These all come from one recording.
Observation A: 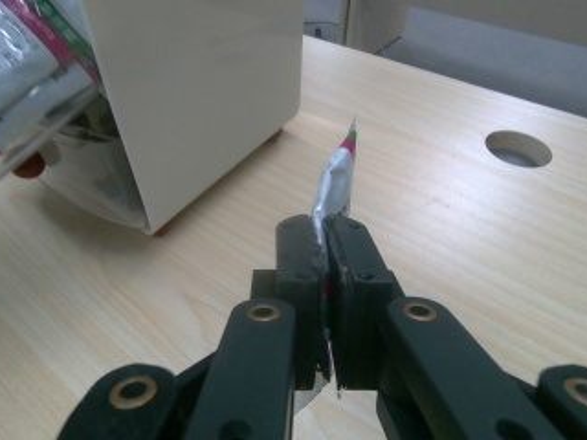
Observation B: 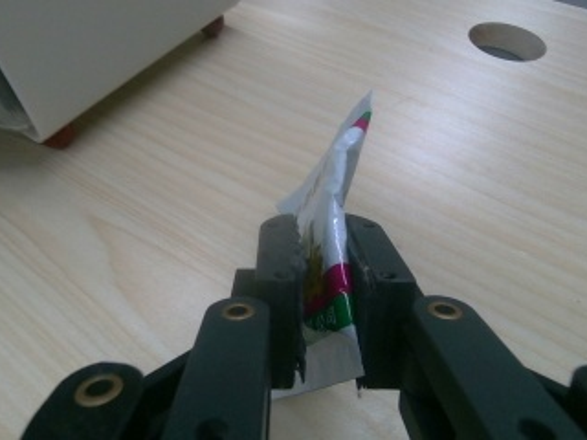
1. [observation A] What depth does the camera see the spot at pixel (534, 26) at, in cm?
125.1 centimetres.
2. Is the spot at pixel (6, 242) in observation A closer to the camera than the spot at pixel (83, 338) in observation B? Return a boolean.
False
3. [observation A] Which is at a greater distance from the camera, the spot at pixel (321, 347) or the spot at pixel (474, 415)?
The spot at pixel (321, 347).
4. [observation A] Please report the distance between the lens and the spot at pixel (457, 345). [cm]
6.2 centimetres.
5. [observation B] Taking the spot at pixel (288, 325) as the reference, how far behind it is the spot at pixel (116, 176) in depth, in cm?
10.4 centimetres.
